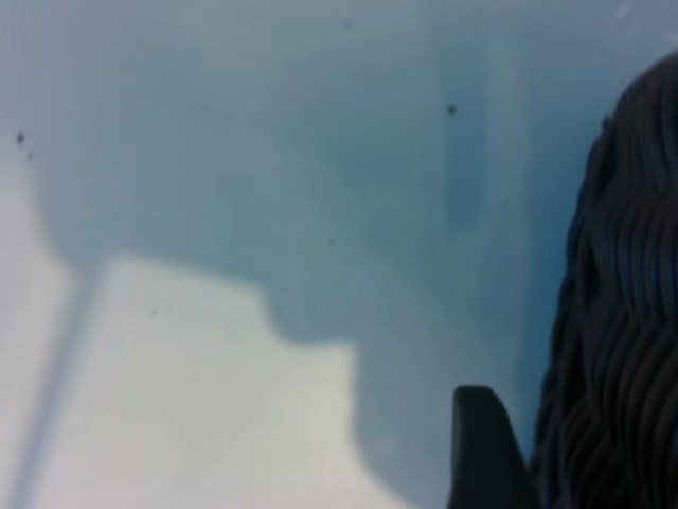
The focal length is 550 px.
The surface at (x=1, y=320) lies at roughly 5.5 inches from the camera.
